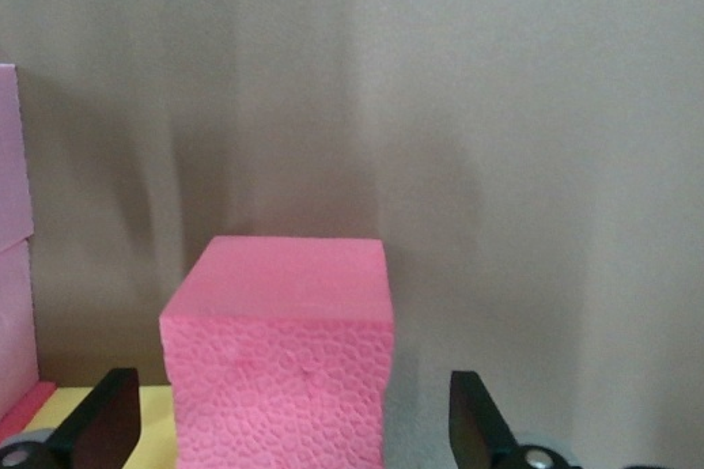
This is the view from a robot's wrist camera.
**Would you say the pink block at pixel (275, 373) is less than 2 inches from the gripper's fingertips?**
yes

